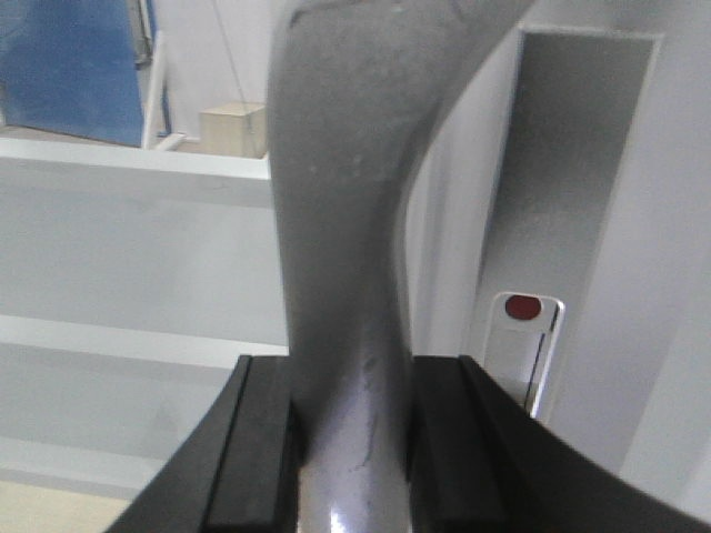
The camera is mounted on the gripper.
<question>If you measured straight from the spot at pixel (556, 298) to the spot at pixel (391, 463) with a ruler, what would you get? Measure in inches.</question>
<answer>4.7 inches</answer>
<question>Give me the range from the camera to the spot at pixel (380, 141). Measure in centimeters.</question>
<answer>6.8 centimeters</answer>
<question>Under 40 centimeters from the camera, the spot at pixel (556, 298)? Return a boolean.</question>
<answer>true</answer>
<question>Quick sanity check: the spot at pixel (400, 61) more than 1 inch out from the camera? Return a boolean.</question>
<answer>true</answer>
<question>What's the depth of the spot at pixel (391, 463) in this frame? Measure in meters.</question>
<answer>0.099 meters</answer>
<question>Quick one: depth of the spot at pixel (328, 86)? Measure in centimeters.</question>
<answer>6.6 centimeters</answer>
